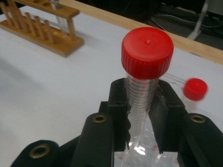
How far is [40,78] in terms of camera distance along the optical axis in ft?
1.11

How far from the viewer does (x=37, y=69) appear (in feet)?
1.17

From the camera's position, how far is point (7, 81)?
1.094 ft

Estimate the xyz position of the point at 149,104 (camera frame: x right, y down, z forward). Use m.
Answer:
(0.021, 0.011, 0.090)

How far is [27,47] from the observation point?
0.41 meters

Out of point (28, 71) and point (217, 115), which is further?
point (28, 71)

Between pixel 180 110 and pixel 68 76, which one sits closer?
pixel 180 110

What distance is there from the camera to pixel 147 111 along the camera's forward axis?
0.312 feet

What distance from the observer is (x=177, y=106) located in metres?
0.07

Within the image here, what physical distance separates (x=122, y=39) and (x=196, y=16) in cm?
185.3

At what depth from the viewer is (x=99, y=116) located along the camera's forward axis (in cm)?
7.2

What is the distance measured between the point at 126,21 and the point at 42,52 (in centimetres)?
29.2

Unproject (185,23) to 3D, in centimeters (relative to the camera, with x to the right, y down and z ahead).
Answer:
(80.8, -66.1, 177.5)

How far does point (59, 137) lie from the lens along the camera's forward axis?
252 mm

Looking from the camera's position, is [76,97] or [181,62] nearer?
[76,97]

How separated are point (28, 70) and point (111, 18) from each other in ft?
1.09

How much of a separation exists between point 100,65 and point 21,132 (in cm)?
19.0
